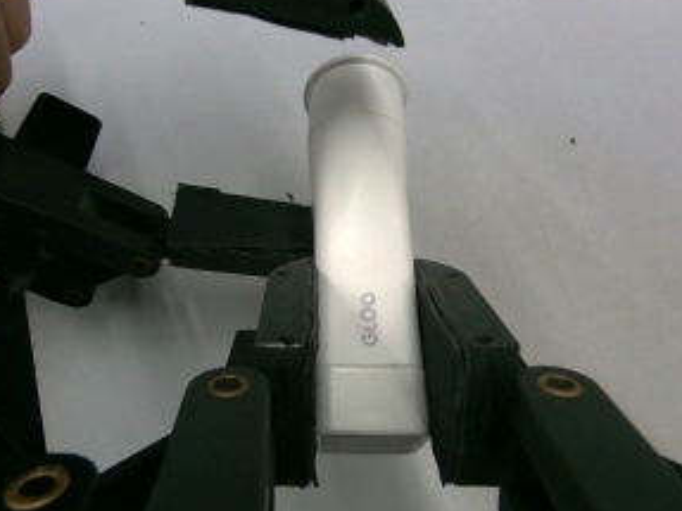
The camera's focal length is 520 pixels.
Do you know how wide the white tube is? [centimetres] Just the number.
1.6
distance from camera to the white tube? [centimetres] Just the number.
8.4
